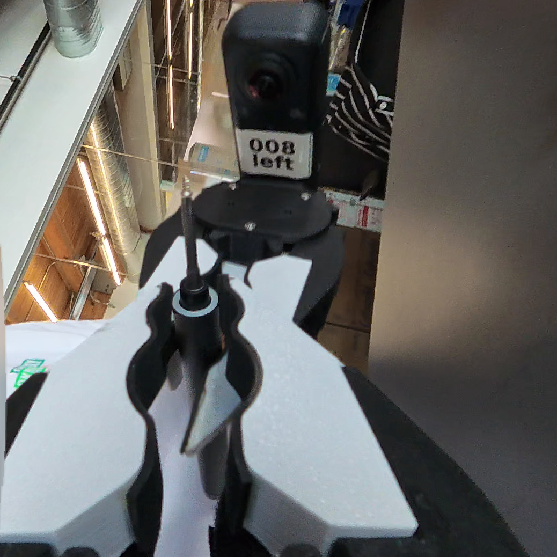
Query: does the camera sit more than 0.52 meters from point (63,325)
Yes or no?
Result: no
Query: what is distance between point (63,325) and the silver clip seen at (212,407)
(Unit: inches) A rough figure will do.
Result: It comes to 12 inches.
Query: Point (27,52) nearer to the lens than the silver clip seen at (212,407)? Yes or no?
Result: no
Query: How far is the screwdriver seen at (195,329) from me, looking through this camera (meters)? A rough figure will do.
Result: The screwdriver seen at (195,329) sits about 0.13 meters away.
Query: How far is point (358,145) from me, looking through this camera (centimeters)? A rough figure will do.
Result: 151 centimeters, roughly.
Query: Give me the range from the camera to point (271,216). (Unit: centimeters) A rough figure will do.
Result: Close to 23 centimeters.
